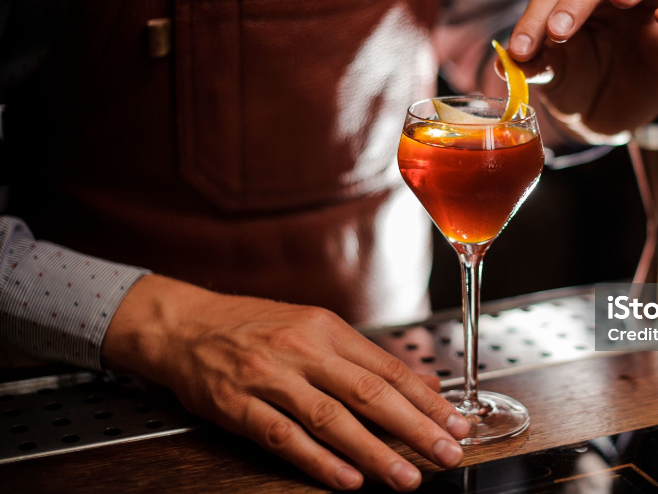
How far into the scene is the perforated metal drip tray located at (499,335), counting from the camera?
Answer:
about 84.3 cm
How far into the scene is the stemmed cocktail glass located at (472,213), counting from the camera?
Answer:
about 70.9 cm
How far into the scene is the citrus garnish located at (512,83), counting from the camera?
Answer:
about 72.9 cm
